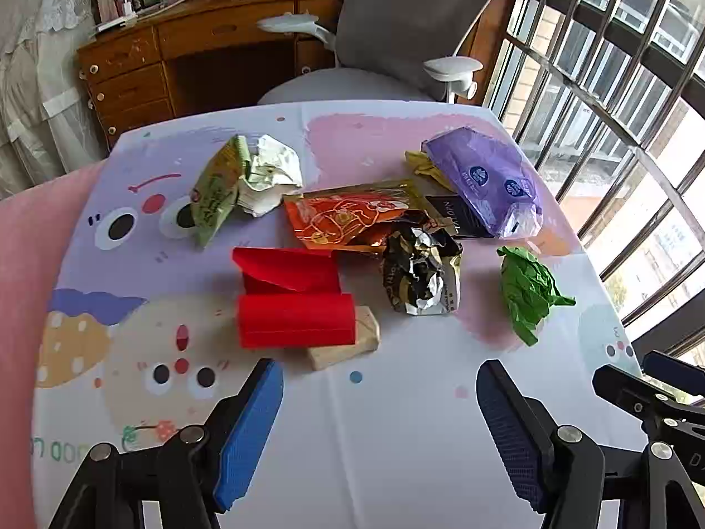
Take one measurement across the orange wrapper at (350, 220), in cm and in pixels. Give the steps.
Physical span ≈ 14.9 cm
Endpoints: (292, 229), (434, 209)
Span in the image = √((434 − 292)² + (229 − 209)²) = 143 px
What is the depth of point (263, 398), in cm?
9.7
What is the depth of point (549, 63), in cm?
65.1
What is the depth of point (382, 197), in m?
0.361
